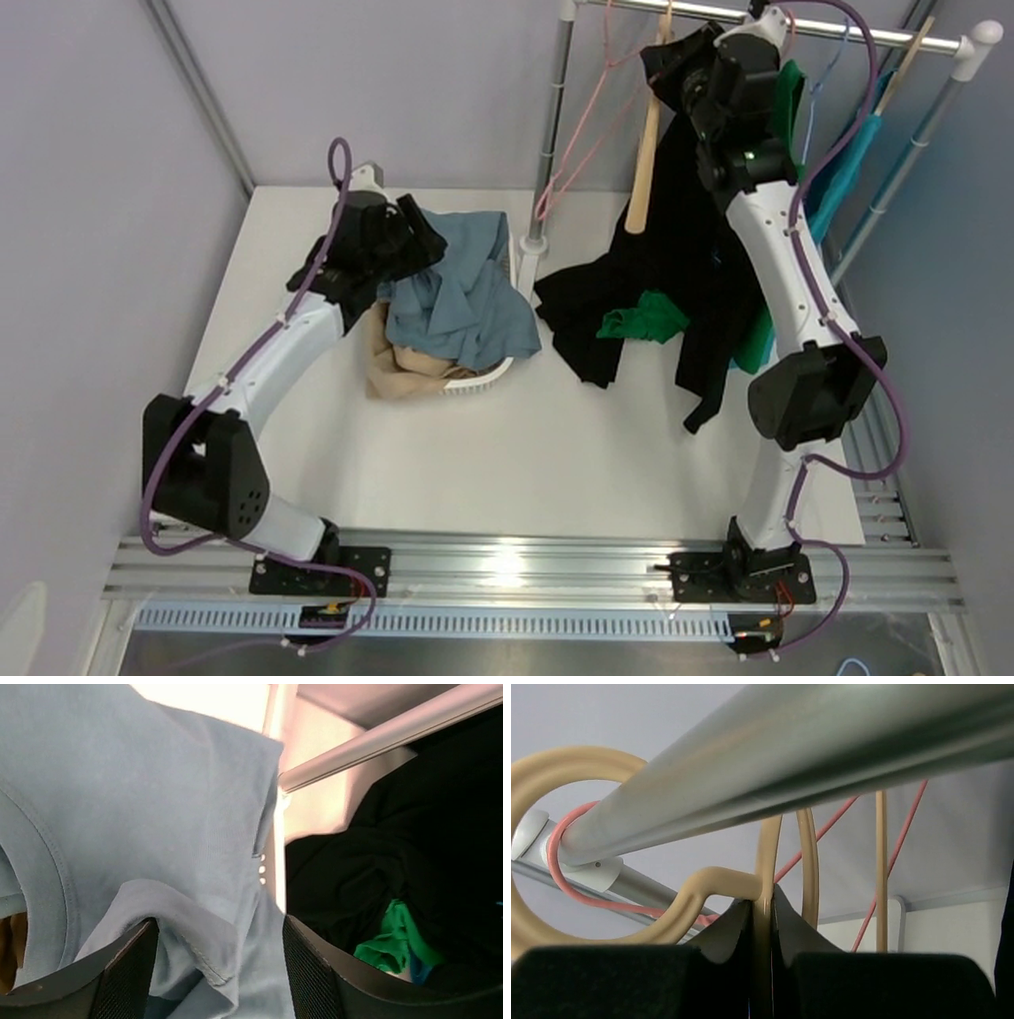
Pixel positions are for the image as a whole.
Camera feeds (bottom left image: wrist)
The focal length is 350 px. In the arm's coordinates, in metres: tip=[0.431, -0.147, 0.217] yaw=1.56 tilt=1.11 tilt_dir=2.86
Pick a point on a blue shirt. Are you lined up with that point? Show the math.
Blue shirt: pixel (141, 800)
Spot straight below the gripper: (204, 920)
Offset right in the image ≈ -0.014 m
Offset up in the image ≈ 0.082 m
Image right, in the arm's axes = (cos(yaw), sin(yaw)) = (cos(1.56), sin(1.56)) = (0.011, 1.000)
Image up, in the arm's axes = (-sin(yaw), cos(yaw)) = (-1.000, 0.011)
Move = offset right · image right + offset up · image up = -0.014 · (0.011, 1.000) + 0.082 · (-1.000, 0.011) = (-0.082, -0.013) m
Goal = tip + move = (0.431, -0.147) + (-0.082, -0.013) = (0.349, -0.160) m
Distance to move = √((-0.082)² + (-0.013)²) = 0.083 m
Lined up (within 0.02 m)? 0.083 ≥ 0.02, so no
